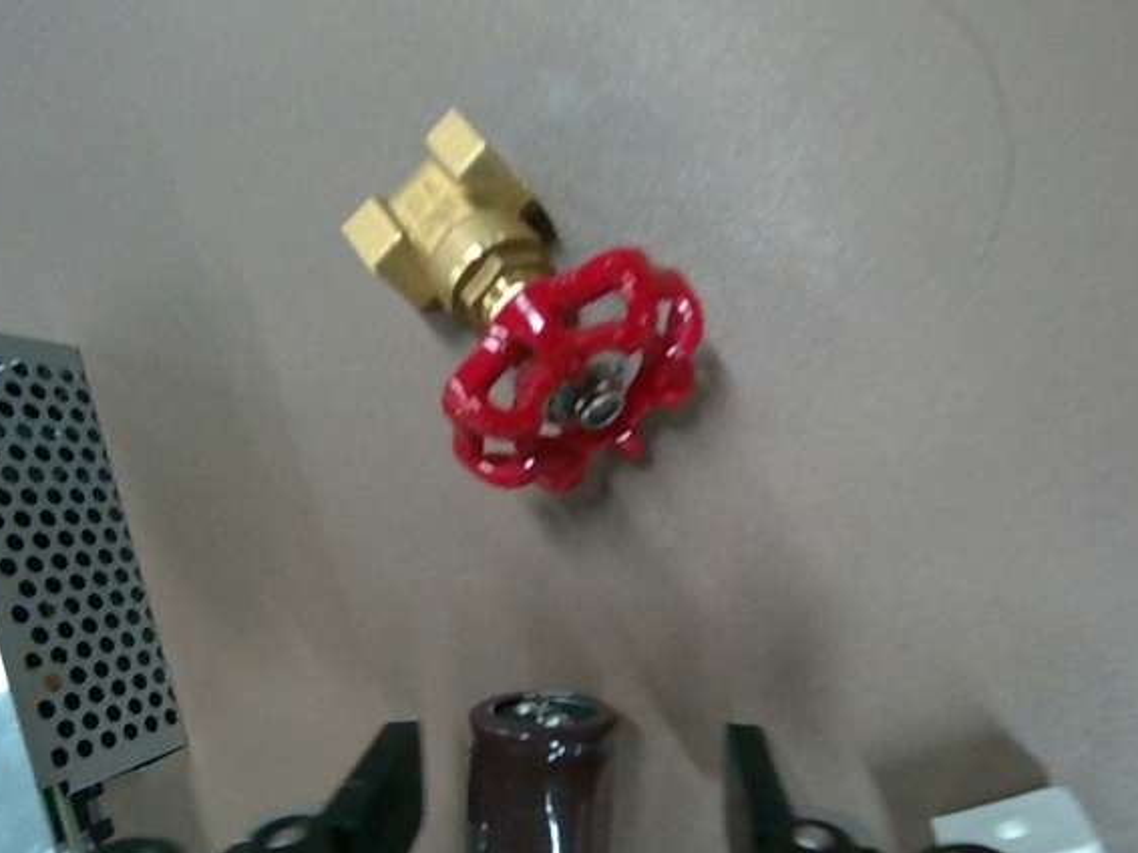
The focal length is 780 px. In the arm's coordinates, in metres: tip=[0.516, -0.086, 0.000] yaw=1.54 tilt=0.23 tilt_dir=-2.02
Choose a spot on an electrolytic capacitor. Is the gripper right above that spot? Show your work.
Electrolytic capacitor: at (541, 825)
Going straight down, the gripper lands at: (570, 786)
Error right in the picture: about 0.000 m
Error up in the picture: about 0.000 m
Picture right, in the arm's axes = (cos(yaw), sin(yaw)) = (cos(1.54), sin(1.54)) = (0.031, 1.000)
Picture up, in the arm's axes = (-sin(yaw), cos(yaw)) = (-1.000, 0.031)
Move = error right * picture right + error up * picture up = 0.000 * (0.031, 1.000) + 0.000 * (-1.000, 0.031) = (0.000, 0.000) m
New position = tip + move = (0.516, -0.086) + (0.000, 0.000) = (0.516, -0.086) m
Length of the move = sqrt(0.000^2 + 0.000^2) = 0.000 m
Lined up (within 0.02 m)? 0.000 < 0.02, so yes
